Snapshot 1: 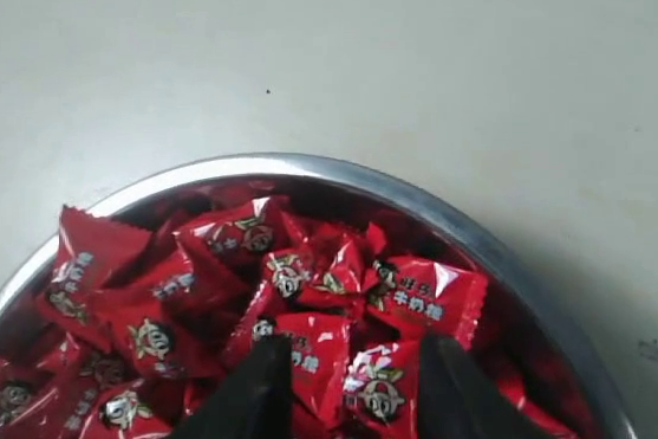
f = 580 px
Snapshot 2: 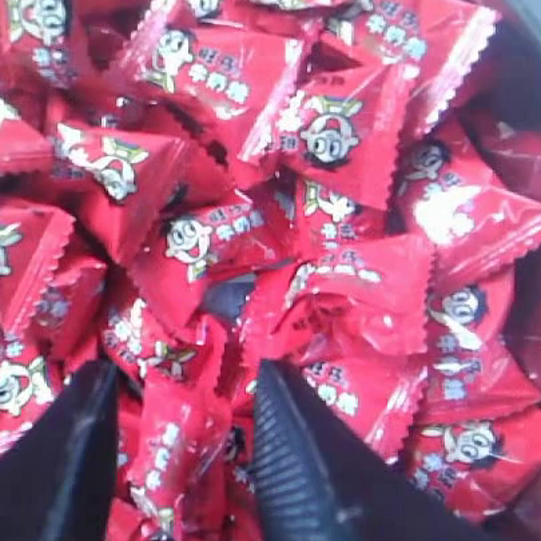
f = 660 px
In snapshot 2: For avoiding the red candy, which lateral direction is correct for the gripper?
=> left
